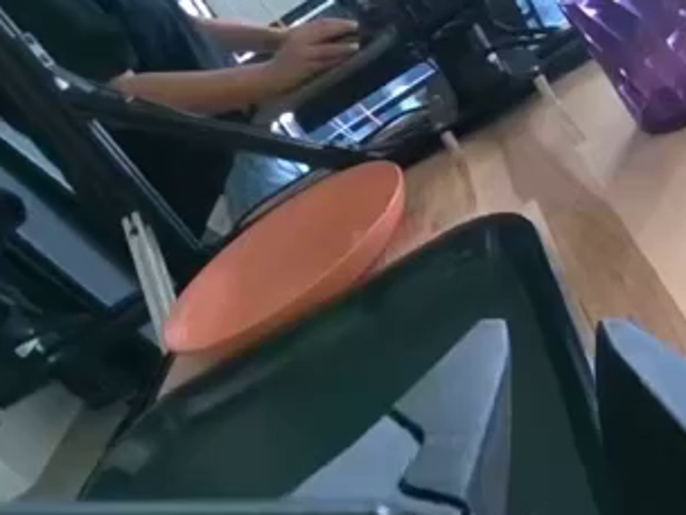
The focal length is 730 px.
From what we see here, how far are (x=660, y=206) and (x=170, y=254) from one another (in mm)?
531

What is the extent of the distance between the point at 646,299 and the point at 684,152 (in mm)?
144

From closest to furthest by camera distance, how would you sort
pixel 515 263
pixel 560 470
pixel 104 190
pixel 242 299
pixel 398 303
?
pixel 560 470
pixel 515 263
pixel 398 303
pixel 242 299
pixel 104 190

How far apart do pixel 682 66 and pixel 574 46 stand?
267mm

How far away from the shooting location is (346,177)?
0.686 metres

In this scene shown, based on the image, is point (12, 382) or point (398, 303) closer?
point (398, 303)

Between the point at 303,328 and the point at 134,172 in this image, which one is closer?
the point at 303,328

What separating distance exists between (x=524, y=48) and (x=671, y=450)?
71.3cm

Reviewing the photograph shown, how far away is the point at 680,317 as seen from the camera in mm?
331

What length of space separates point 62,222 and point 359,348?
2383 millimetres

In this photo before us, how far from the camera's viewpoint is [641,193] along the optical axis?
43.9 centimetres

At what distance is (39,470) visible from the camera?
9.336 ft

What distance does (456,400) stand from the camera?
0.076m

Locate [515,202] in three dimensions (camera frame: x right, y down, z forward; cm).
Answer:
(13.2, -4.2, 54.3)

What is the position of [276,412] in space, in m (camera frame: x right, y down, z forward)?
(-0.041, 0.102, 0.508)

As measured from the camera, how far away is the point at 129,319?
2.793 feet

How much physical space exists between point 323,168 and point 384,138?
8.9 centimetres

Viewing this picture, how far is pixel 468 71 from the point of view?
2.323 ft

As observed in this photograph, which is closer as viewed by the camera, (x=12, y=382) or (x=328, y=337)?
(x=328, y=337)

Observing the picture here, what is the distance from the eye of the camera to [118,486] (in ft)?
1.811

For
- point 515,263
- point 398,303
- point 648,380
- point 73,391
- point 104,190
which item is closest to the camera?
point 648,380

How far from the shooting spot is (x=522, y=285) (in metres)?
0.436

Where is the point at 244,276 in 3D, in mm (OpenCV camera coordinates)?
(-83, 17, 686)
